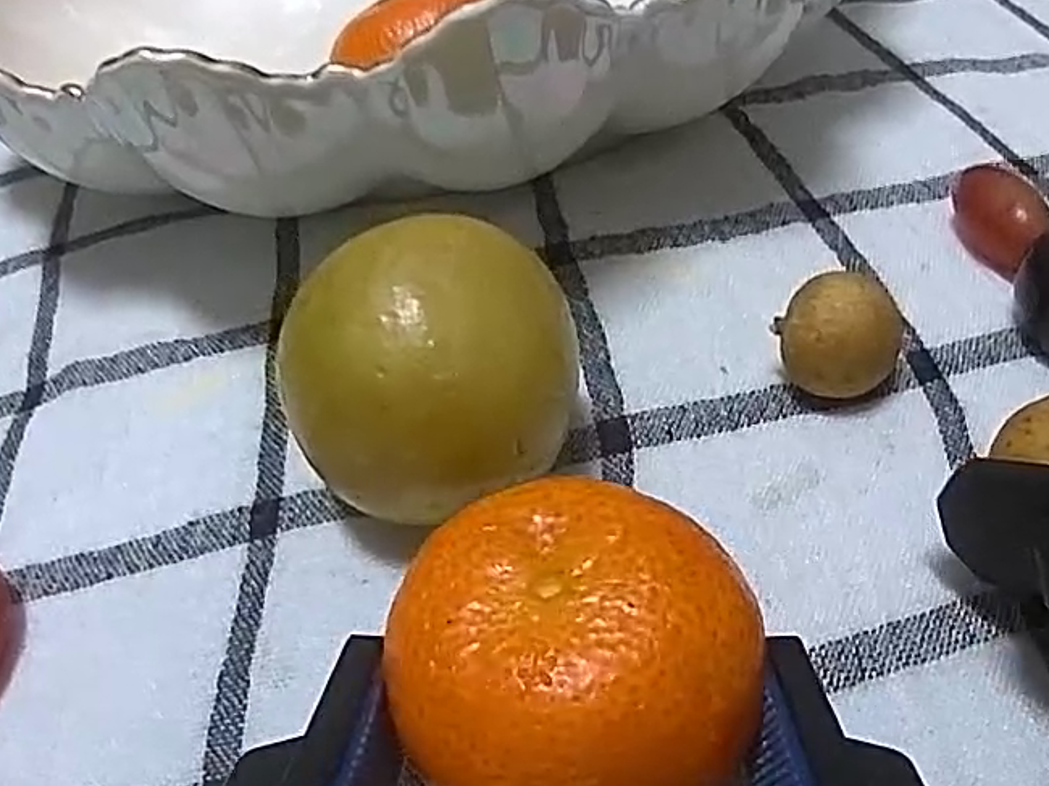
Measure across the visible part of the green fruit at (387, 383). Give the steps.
Physical size ≈ 4.6 cm
Opposite edges: (290, 432), (564, 297)
Size in pixels = sqrt((564 - 290)^2 + (432 - 297)^2) = 305 px
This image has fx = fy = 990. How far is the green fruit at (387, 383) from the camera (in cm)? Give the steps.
Depth = focal length * physical size / size in pixels = 990 * 4.6 / 305 = 14.9 cm
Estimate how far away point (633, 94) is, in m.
0.192
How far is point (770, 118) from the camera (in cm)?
24.9
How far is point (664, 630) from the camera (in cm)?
10.1
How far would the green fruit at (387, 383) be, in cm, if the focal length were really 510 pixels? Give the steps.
Depth = focal length * physical size / size in pixels = 510 * 4.6 / 305 = 7.7 cm
